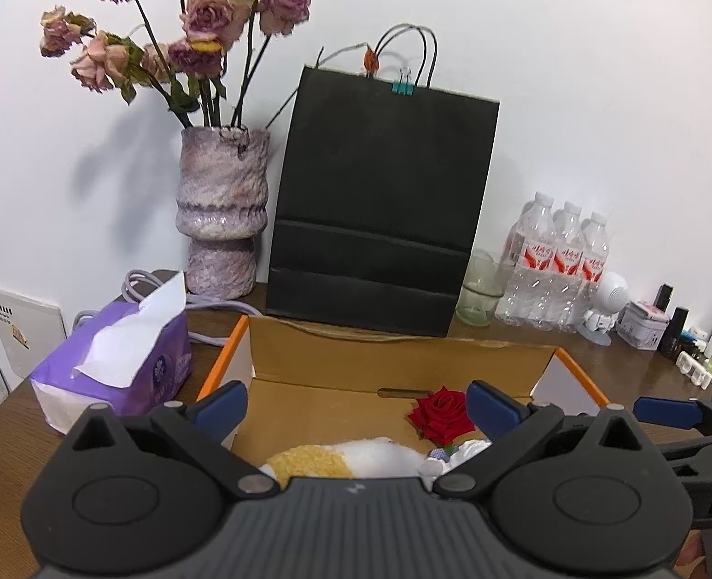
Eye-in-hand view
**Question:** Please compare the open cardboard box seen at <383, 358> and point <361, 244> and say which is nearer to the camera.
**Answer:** The open cardboard box seen at <383, 358> is closer.

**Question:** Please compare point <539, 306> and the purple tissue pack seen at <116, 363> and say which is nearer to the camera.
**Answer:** The purple tissue pack seen at <116, 363> is closer.

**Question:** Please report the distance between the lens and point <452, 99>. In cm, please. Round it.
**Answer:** Somewhere near 37 centimeters.

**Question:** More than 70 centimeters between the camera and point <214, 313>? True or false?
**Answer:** false

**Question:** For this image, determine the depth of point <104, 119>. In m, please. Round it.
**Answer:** I'd say 0.46 meters.

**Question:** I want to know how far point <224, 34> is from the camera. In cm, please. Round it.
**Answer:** Looks like 26 centimeters.

